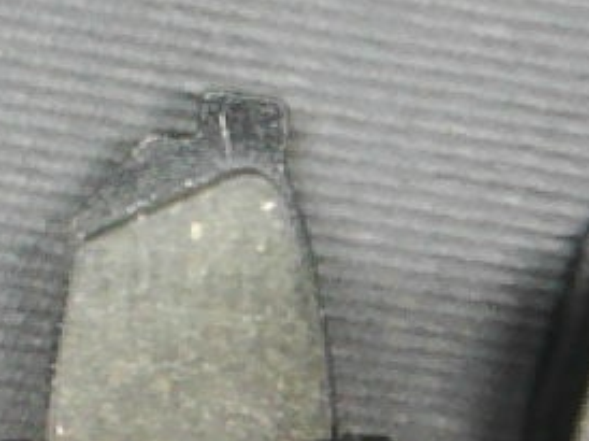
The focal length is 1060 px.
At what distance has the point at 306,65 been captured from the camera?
0.446ft

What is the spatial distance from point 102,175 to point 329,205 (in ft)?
0.10

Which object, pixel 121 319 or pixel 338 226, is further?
pixel 338 226

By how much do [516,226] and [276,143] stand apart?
35mm

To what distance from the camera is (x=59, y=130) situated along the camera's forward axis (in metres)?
0.13

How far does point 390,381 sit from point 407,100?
3.7 cm

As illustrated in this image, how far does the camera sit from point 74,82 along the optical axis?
5.20 inches

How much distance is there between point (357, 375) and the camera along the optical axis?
0.14 m

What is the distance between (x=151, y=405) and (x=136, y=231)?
0.065 feet

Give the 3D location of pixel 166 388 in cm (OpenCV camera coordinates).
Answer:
(-1.4, 1.9, 11.9)

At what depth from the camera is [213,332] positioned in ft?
0.39

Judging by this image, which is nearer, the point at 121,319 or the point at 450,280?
the point at 121,319

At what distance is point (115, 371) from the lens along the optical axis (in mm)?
118

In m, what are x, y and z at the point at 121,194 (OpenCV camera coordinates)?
(-0.020, -0.003, 0.123)

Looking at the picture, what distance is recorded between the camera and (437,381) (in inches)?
5.63

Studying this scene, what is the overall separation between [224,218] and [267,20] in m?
0.03

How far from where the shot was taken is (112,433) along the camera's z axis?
11.8cm

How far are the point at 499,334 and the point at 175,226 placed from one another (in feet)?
0.16

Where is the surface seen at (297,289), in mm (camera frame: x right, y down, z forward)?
(0, 8, 121)

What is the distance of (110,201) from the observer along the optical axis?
123 mm
